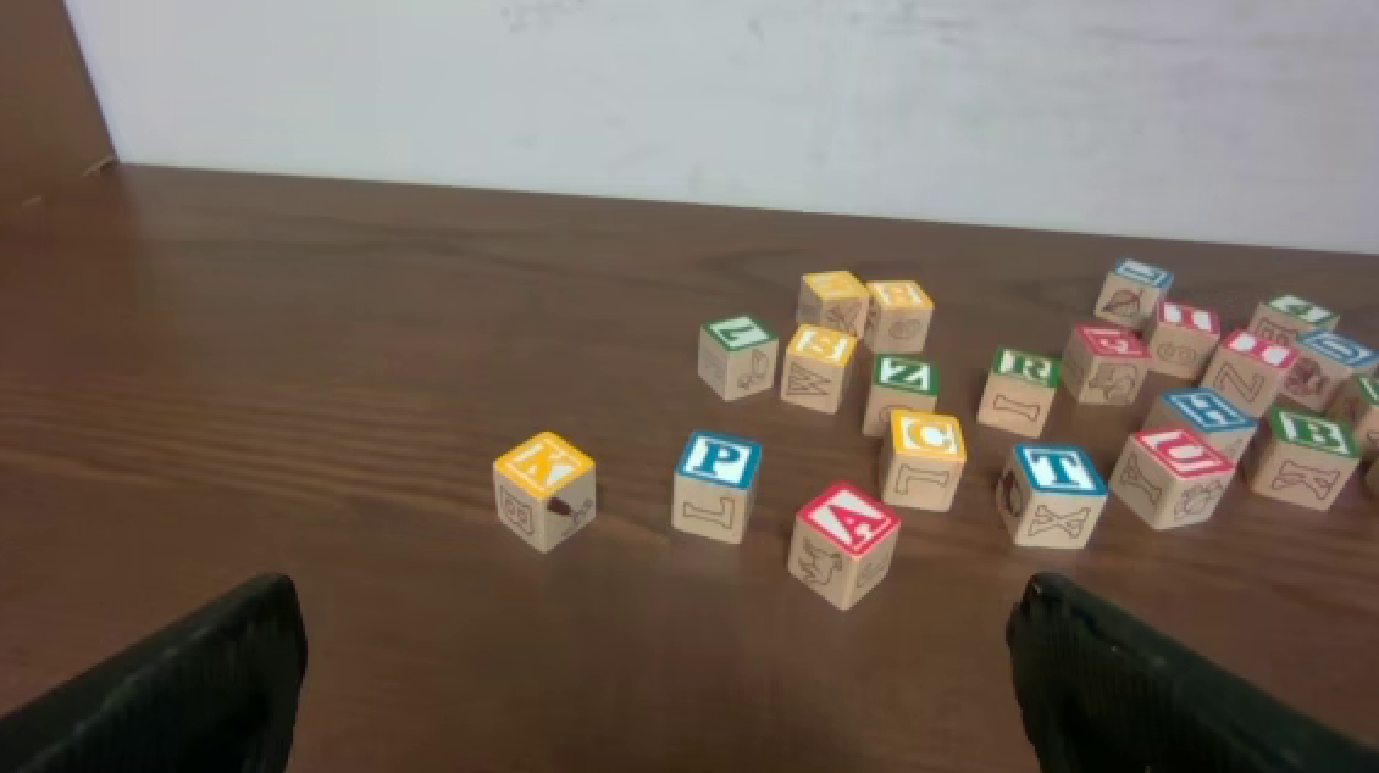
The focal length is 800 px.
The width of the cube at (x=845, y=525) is 40 mm.
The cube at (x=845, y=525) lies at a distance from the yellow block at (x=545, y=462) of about 118 mm.
